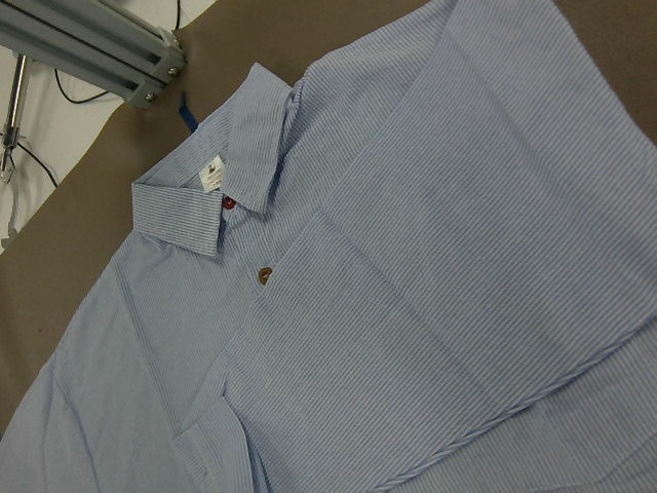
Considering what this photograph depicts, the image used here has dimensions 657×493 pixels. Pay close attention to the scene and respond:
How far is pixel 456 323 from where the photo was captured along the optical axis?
11.43 inches

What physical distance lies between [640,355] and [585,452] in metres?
0.059

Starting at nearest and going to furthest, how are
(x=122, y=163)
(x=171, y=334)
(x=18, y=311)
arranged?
(x=171, y=334) < (x=122, y=163) < (x=18, y=311)

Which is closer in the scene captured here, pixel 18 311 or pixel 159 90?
pixel 159 90

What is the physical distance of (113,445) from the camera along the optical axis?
0.431 metres

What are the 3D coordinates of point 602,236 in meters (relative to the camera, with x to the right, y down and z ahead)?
(0.146, -0.004, 0.254)

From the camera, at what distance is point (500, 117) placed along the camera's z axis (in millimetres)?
287

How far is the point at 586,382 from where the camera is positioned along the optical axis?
25.6 cm

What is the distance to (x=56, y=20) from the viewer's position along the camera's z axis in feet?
1.107

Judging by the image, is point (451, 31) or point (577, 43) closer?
point (577, 43)

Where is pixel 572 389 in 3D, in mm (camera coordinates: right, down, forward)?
(133, 79, 259)

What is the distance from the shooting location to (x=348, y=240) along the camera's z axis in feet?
1.102

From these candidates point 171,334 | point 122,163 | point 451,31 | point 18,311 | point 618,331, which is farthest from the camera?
point 18,311

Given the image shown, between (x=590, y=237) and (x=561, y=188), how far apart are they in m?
0.031

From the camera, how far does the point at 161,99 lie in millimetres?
439

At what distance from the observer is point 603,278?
254 millimetres

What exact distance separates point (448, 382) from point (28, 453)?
452mm

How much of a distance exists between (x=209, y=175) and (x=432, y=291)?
215 mm

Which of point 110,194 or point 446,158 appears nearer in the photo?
point 446,158

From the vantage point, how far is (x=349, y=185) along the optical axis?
33.9 centimetres

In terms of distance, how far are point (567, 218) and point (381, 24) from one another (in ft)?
0.627

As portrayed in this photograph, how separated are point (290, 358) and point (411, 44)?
23.8 cm

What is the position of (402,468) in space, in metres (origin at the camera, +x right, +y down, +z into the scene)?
(0.045, 0.139, 0.294)
